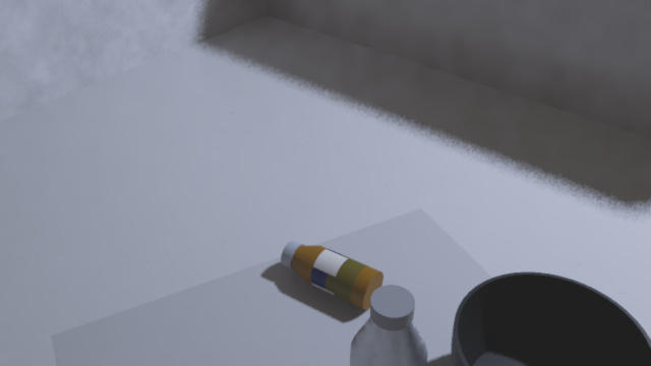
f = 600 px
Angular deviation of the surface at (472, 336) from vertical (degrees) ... 17
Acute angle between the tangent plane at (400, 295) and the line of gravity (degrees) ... 90
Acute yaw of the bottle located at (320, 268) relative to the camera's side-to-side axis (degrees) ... 33
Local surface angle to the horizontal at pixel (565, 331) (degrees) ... 71
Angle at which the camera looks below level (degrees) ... 36
